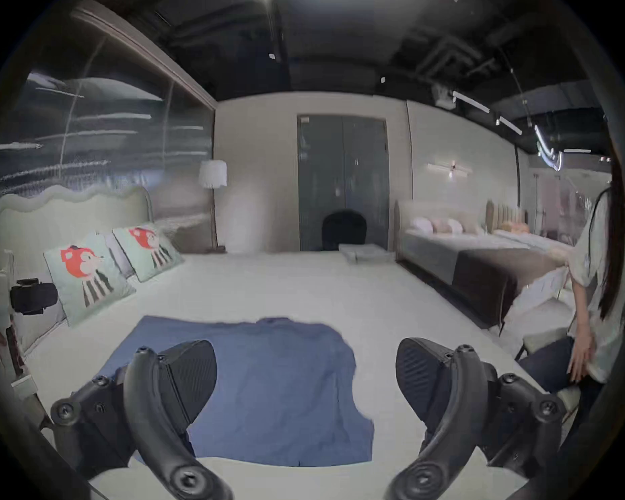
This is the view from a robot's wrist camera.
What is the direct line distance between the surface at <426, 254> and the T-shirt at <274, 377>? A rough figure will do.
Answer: about 2.3 meters
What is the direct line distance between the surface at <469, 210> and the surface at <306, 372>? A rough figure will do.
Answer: about 4.0 meters
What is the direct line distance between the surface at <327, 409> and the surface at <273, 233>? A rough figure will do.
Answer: about 2.8 meters
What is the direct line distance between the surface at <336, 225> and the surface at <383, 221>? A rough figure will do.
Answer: about 1.3 meters
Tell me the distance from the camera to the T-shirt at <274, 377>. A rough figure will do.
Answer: about 0.3 meters
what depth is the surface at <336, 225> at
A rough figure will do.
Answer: about 2.1 meters
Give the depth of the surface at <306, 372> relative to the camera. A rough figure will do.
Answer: about 0.4 meters
